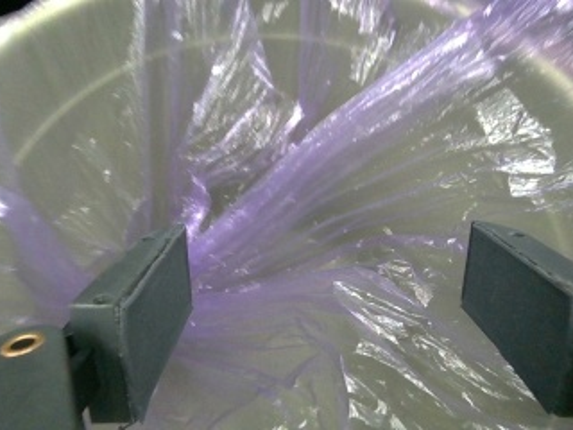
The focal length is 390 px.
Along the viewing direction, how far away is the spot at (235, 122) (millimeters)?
The spot at (235, 122) lies at roughly 182 mm from the camera.

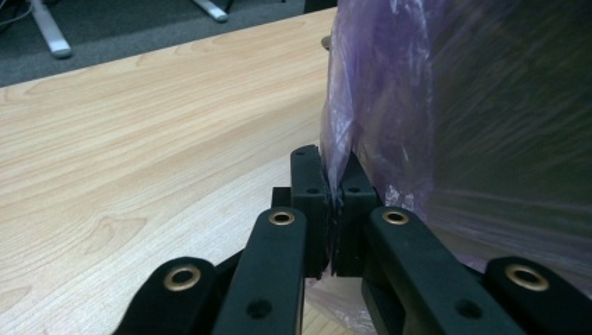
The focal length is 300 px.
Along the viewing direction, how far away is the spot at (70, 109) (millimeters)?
The spot at (70, 109) lies at roughly 251 mm from the camera.

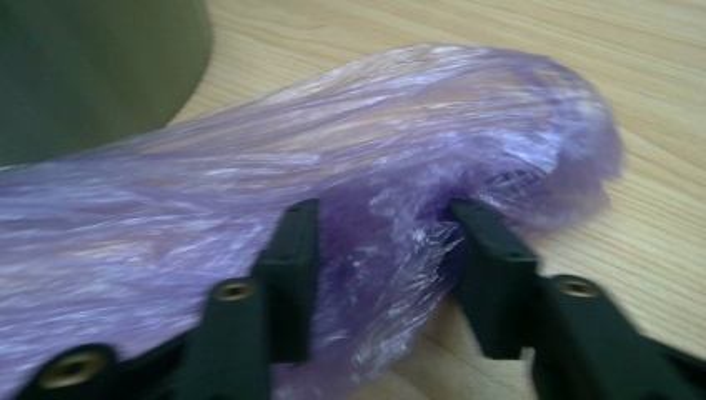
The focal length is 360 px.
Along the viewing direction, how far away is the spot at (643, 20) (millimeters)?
The spot at (643, 20) lies at roughly 174 mm from the camera.

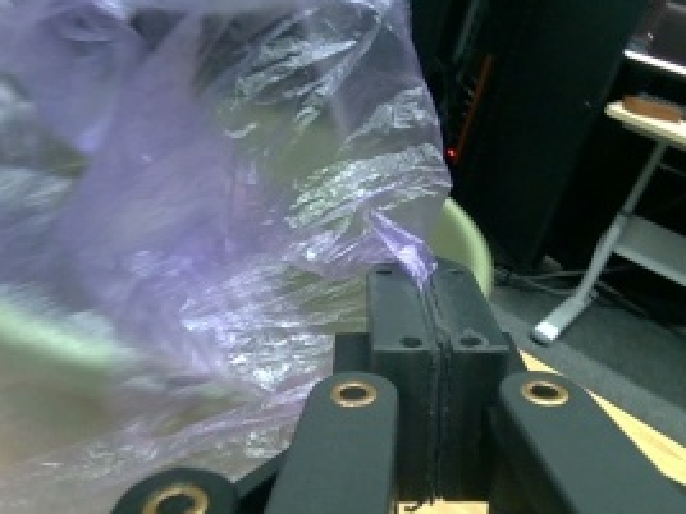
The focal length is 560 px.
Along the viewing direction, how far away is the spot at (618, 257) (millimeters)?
The spot at (618, 257) lies at roughly 1987 mm from the camera.

